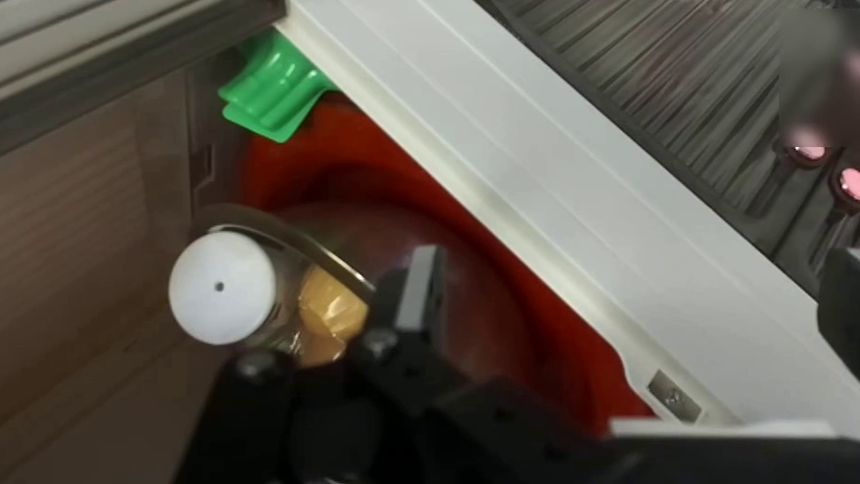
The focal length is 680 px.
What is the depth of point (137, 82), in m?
0.212
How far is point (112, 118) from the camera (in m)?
0.287
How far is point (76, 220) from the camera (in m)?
0.316
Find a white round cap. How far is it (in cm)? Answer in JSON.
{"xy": [224, 274], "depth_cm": 27.6}
